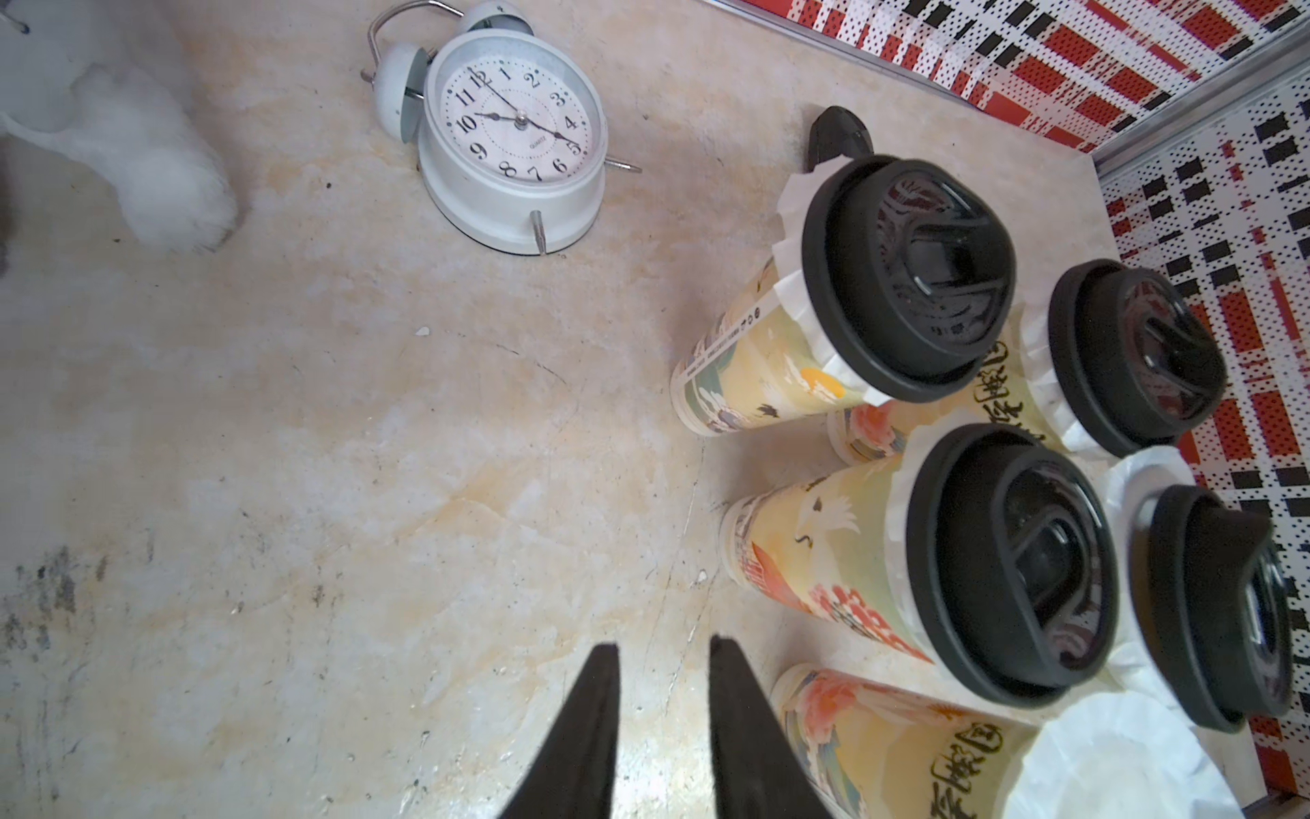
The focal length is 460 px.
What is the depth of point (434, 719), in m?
0.23
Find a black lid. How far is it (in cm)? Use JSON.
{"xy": [1134, 353], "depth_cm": 19.3}
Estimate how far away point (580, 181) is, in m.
0.27
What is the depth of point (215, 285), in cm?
23.9
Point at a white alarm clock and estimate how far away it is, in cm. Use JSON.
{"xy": [498, 106], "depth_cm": 27.2}
